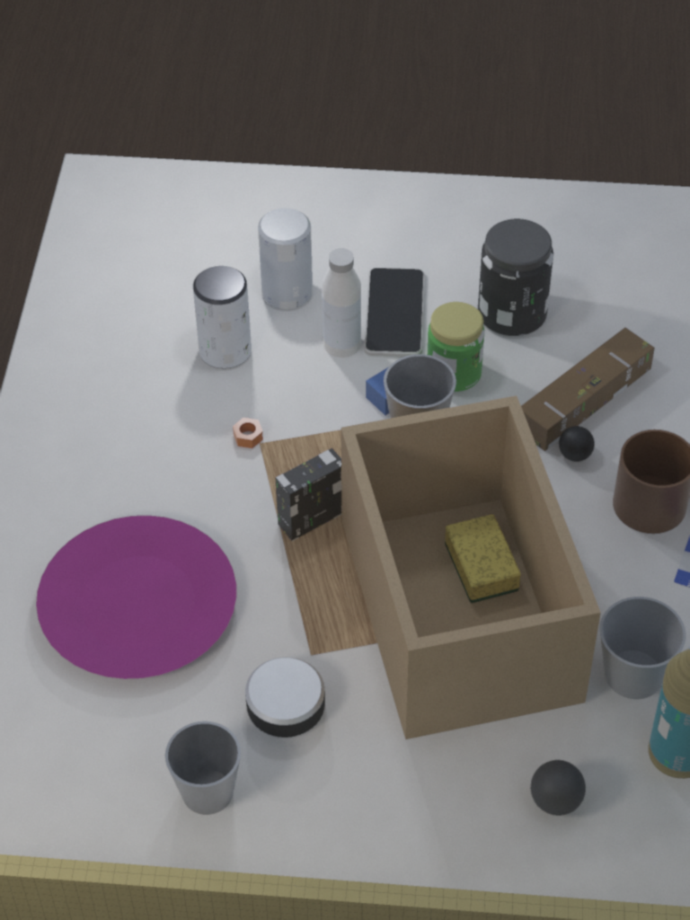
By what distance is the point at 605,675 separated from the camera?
203.5 cm

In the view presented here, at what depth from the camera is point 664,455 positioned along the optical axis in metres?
2.18

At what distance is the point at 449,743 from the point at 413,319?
615 mm

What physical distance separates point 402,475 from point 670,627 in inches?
13.59

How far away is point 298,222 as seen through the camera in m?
2.32

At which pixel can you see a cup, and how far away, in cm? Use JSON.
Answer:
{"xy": [419, 384], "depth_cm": 224.2}

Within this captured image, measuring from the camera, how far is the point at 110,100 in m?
3.65

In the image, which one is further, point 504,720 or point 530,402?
point 530,402

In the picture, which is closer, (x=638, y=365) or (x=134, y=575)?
(x=134, y=575)

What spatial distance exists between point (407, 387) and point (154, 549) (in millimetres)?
362

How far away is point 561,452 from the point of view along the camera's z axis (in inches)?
87.28

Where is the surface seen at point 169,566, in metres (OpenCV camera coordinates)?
(-0.200, 0.121, 2.133)

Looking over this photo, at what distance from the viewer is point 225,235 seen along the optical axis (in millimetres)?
2483

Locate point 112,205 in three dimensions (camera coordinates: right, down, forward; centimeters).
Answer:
(-31.3, -34.3, 252.2)

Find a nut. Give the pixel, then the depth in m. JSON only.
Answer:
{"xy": [248, 438], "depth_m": 2.236}

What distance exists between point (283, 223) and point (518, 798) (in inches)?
31.10

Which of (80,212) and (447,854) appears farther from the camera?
(80,212)

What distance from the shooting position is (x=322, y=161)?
11.587 feet

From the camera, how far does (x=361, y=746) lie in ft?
6.52
